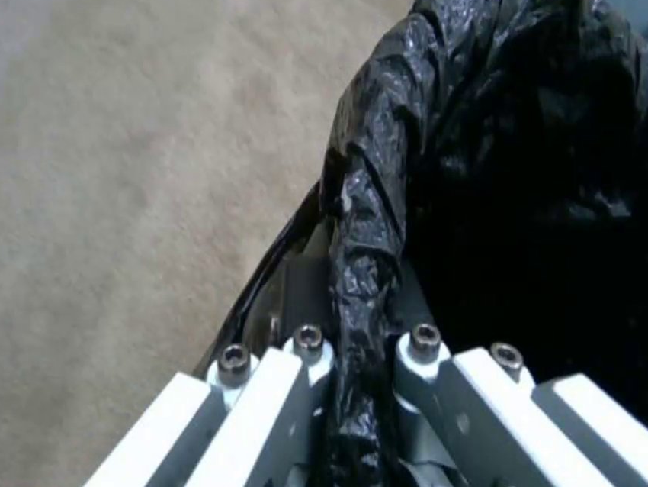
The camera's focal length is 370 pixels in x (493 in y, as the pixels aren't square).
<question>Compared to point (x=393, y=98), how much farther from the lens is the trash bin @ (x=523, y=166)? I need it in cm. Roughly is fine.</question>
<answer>7</answer>
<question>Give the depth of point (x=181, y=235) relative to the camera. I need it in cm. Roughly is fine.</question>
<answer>46</answer>
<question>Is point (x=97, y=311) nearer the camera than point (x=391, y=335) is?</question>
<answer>no</answer>
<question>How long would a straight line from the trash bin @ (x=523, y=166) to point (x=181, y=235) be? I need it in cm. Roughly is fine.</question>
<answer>39</answer>
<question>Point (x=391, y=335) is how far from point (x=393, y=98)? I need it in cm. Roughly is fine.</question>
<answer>6</answer>
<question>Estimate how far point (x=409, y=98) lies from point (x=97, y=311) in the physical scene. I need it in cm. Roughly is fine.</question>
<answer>37</answer>
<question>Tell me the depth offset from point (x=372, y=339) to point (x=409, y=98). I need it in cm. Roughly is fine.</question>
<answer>3</answer>
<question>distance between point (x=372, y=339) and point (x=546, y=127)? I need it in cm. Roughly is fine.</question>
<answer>14</answer>
